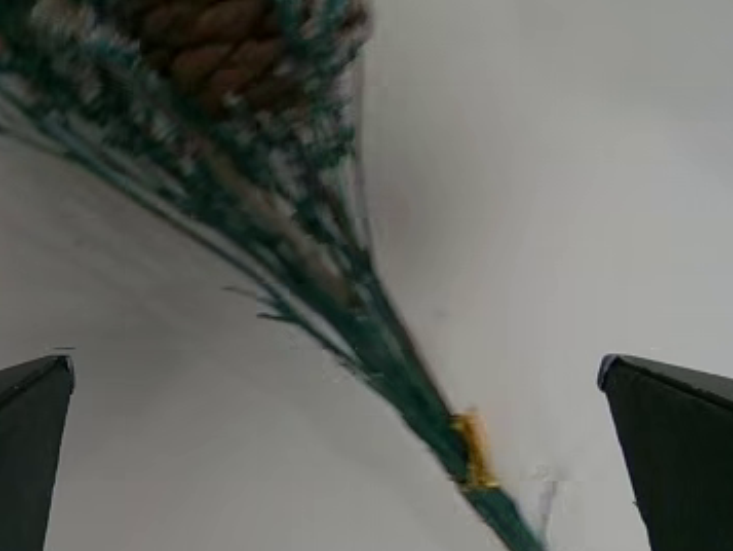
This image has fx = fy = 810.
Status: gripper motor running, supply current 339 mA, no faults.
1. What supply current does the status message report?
339 mA
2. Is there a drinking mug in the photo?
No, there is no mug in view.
3. What's the depth to the spot at pixel x=97, y=169 in inches? Tell me briefly.
It's 5.3 inches away.
4. What distance separates the stem at x=423, y=397 from the camera in inches? Tell me briefly.
It's roughly 5.8 inches from the lens.
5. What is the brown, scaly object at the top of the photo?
A pine cone
6. How far is the stem at x=423, y=397 to the spot at pixel x=465, y=496 in inches? Tell me briefly.
Estimated: 0.9 inches.
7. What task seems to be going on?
The gripper seems to be lining up to pick up a decorative green sprig.
